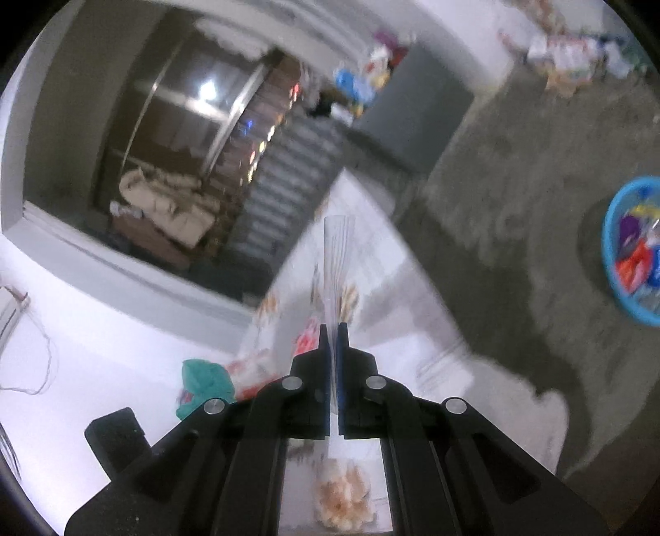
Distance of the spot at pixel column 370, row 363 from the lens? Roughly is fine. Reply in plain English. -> The estimated depth of the spot at pixel column 370, row 363 from the camera is 9 cm.
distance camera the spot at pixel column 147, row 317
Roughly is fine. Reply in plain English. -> The distance from the camera to the spot at pixel column 147, row 317 is 120 cm.
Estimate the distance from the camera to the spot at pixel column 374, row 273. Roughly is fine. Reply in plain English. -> The estimated depth of the spot at pixel column 374, row 273 from the camera is 31 cm.
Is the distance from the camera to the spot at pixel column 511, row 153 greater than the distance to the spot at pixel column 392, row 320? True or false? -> True
